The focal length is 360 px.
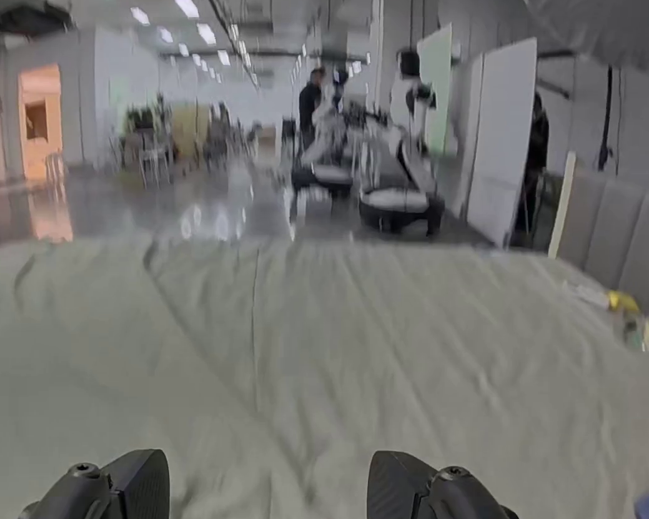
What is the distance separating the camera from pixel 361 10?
20.363 feet

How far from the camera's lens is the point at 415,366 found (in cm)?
50.5

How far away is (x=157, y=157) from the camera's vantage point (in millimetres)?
4757

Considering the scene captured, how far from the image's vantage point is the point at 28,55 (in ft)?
14.965

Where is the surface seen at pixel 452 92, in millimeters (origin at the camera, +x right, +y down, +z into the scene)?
(1570, -2005, 3859)

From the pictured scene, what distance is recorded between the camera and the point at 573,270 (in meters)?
1.048

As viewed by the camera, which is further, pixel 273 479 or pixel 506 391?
pixel 506 391

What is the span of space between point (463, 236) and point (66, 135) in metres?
6.713

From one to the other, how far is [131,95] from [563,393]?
7.542 m

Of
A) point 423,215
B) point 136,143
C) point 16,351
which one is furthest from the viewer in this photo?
point 136,143

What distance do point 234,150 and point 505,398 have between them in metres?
6.834

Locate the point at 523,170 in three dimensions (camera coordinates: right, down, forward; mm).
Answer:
(1569, -721, 2512)

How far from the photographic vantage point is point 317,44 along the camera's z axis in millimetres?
6546

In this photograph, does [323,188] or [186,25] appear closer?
[323,188]

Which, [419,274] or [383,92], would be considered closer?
[419,274]

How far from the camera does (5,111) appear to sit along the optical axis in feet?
15.368

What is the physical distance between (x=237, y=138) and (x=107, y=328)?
262.43 inches

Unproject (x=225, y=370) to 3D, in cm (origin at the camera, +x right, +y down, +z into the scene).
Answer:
(-13.0, 14.7, 44.4)

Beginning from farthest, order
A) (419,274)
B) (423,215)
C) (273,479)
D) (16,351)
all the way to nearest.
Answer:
(423,215)
(419,274)
(16,351)
(273,479)

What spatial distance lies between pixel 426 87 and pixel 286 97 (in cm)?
485.3

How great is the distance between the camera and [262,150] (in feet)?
21.824

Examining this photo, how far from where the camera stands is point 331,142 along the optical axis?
13.124 feet

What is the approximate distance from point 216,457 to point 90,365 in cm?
24.2
